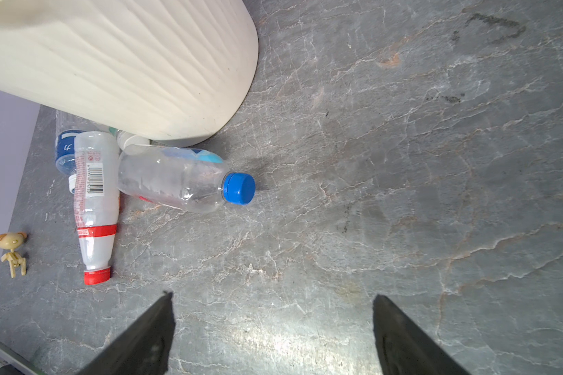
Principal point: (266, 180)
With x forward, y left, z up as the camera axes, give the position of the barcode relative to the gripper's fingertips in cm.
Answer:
23.8, 25.6, 6.2
